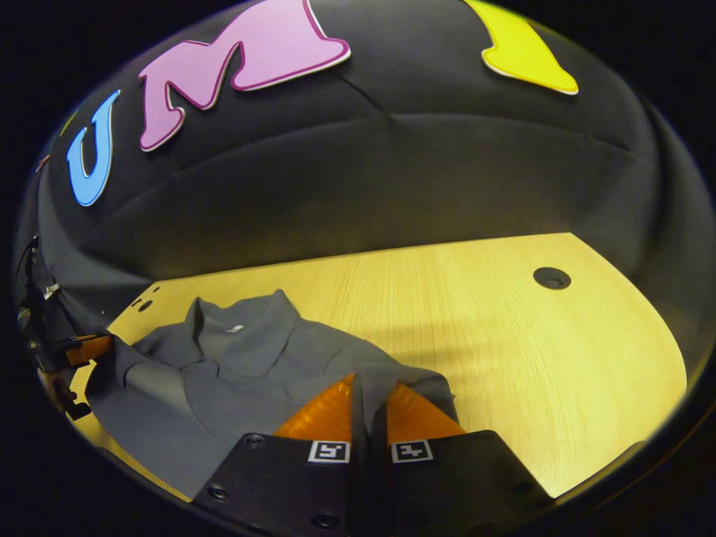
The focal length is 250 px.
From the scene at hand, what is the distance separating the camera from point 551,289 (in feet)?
0.72

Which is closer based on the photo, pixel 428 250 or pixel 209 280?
pixel 428 250

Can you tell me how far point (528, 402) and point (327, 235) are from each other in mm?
358

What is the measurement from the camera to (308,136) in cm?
25.0

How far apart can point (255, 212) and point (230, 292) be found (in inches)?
6.76

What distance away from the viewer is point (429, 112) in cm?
21.7

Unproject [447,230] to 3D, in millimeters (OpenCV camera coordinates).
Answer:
(139, -68, 348)

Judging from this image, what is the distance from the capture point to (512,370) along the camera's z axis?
15.4 centimetres

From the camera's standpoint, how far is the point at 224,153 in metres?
0.26

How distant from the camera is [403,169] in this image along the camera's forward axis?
281 mm

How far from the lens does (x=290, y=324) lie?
0.884 feet

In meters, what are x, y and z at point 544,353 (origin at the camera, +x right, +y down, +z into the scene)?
(0.169, 0.086, 0.153)

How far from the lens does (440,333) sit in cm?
21.7

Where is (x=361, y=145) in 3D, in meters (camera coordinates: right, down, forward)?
(0.003, -0.171, 0.259)

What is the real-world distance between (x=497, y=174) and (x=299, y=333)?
345mm

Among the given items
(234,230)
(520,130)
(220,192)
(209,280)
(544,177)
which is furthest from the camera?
(209,280)

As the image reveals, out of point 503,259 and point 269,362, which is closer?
point 269,362

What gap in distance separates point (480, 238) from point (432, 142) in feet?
0.63

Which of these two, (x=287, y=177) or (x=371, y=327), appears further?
(x=287, y=177)

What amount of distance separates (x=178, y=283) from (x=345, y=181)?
523mm

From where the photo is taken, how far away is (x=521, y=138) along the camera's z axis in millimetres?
216

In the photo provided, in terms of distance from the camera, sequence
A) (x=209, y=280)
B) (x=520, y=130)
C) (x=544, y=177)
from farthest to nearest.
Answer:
(x=209, y=280)
(x=544, y=177)
(x=520, y=130)

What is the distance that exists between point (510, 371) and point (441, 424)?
121 millimetres
